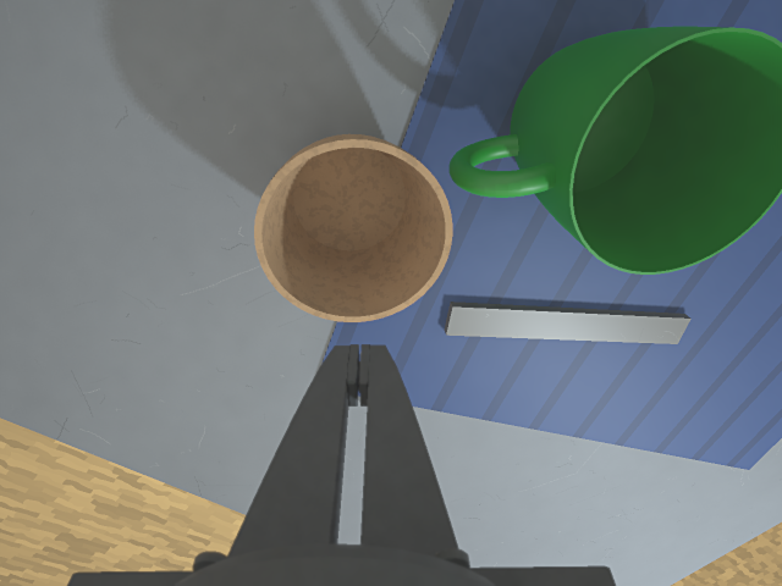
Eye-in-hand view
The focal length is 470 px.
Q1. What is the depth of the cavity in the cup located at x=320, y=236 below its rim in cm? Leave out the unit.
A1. 5.0

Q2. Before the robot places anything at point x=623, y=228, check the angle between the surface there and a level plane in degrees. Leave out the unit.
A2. 87

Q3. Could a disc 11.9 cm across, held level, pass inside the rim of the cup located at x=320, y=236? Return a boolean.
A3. false

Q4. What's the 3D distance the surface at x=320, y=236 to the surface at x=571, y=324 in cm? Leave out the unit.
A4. 16.9

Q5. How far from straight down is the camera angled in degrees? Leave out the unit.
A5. 31

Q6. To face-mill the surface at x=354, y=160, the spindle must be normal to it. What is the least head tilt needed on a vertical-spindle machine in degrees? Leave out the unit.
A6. 0

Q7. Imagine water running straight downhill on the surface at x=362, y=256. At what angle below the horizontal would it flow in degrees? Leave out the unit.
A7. 74

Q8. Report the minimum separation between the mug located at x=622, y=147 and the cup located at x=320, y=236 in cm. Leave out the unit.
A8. 0.7

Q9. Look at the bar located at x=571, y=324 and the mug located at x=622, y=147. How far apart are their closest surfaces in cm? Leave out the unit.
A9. 7.2

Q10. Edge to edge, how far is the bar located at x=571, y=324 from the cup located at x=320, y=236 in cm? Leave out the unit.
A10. 5.9

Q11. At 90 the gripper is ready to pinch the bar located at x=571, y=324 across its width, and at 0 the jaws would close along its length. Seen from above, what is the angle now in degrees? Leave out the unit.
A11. 8

